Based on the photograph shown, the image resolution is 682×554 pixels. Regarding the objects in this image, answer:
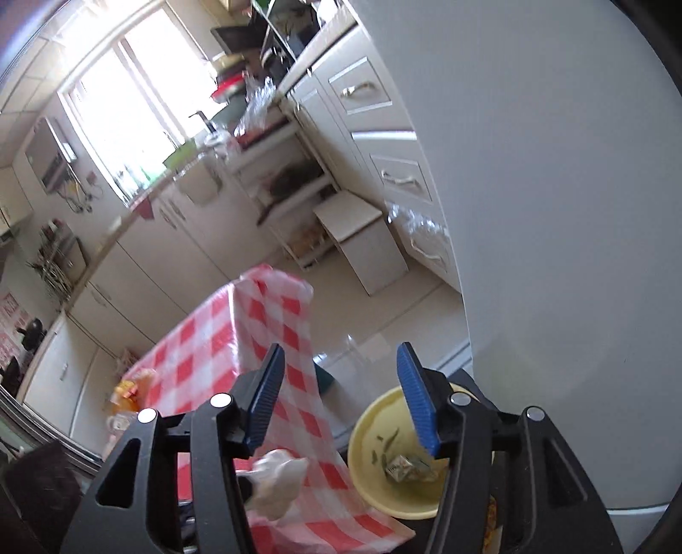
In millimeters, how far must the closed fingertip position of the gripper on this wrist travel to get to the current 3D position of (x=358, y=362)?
685

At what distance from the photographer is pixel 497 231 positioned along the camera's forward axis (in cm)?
18.1

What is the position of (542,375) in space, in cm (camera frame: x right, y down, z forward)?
(22.6, 9.9, 21.7)

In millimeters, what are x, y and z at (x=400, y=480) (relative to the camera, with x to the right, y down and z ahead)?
(113, 366, 387)

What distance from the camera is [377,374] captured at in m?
0.722

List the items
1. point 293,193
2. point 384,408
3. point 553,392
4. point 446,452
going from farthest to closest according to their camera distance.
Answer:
point 293,193
point 384,408
point 553,392
point 446,452

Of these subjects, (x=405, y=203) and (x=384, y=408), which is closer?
(x=384, y=408)

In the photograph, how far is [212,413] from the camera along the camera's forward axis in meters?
0.065

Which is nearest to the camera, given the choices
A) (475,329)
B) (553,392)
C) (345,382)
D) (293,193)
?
(553,392)

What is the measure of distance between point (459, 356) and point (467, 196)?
55.8 centimetres

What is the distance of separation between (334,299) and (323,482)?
76.5cm

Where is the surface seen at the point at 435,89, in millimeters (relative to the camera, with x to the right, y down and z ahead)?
(65, -136, 135)

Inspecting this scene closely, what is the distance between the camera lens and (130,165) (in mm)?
1294

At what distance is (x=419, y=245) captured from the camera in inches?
28.26

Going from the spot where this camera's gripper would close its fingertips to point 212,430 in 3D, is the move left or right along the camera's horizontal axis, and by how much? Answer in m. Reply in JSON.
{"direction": "left", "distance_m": 0.037}

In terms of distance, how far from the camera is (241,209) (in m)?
1.239

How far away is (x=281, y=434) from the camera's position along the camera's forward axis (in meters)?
0.312

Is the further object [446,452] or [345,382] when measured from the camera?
[345,382]

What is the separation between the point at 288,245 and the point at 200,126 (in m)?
1.138

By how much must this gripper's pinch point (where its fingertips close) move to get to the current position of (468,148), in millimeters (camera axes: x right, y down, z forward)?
(89, -134, 23)

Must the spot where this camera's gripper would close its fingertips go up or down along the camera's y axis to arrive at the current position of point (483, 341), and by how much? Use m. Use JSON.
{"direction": "down", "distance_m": 0.041}

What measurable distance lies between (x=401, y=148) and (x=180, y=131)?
170.4cm

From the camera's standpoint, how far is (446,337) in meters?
0.692

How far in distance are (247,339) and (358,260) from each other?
1.709 feet

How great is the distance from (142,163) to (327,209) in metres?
1.516

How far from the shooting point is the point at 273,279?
2.233 ft
